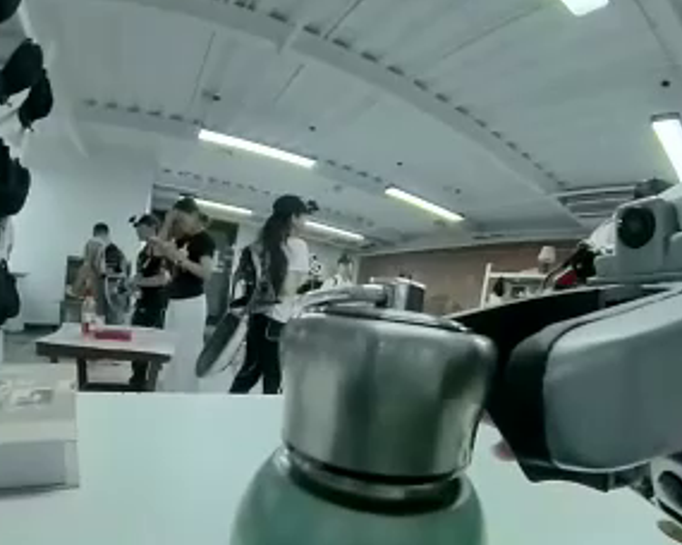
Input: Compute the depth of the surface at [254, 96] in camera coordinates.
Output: 357 cm, roughly.
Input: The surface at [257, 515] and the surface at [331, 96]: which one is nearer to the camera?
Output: The surface at [257, 515].
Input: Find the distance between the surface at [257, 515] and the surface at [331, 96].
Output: I get 376 cm.
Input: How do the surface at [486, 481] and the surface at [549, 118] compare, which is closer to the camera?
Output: Closer: the surface at [486, 481]
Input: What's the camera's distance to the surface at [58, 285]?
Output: 426 cm.
